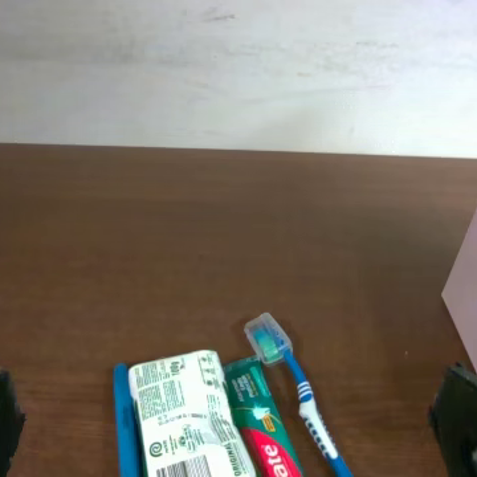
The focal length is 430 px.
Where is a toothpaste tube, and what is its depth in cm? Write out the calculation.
Position in the image: (192, 443)
Opposite edges: (139, 428), (229, 413)
Apparent size = √((229 - 139)² + (428 - 413)²) = 91 px
True size ≈ 5.0 cm
Distance = focal length × true size / apparent size = 430 × 5.0 / 91 = 23.6 cm
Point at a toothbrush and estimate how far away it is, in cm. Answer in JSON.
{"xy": [265, 335], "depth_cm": 30.4}
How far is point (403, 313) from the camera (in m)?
0.348
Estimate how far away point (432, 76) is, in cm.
54.3
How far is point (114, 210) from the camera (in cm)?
46.8
